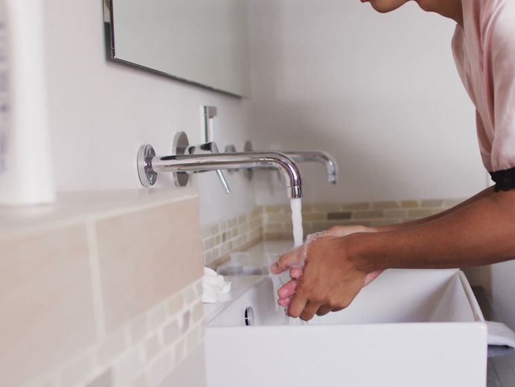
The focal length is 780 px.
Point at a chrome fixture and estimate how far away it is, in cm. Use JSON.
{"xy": [215, 163], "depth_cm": 103.1}
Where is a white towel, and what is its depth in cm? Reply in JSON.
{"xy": [513, 342], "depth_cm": 114.0}
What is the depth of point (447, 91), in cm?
169.2
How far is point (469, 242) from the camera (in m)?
0.880
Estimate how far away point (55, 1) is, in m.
0.917
